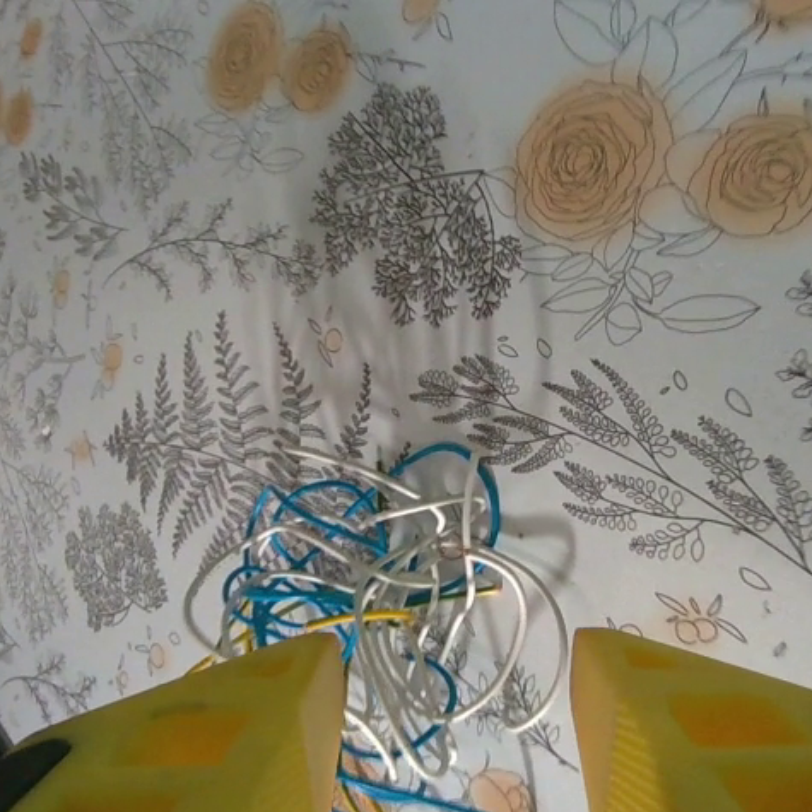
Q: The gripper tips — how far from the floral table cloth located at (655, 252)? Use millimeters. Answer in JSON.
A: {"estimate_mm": 104}
